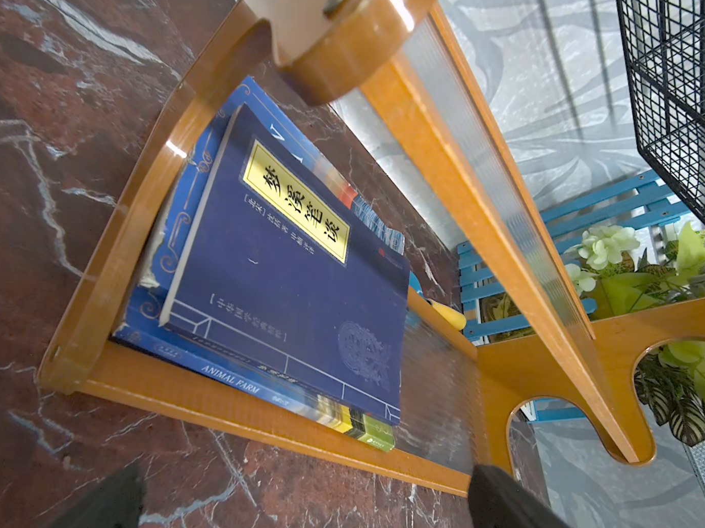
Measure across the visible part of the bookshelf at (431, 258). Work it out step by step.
True size ≈ 27.6 cm
Edge pixels: (406, 480), (456, 42)
Apparent size = sqrt((456 - 406)^2 + (480 - 42)^2) = 441 px
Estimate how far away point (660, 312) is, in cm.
37.5
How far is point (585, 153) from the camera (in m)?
0.503
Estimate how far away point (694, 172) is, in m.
0.341
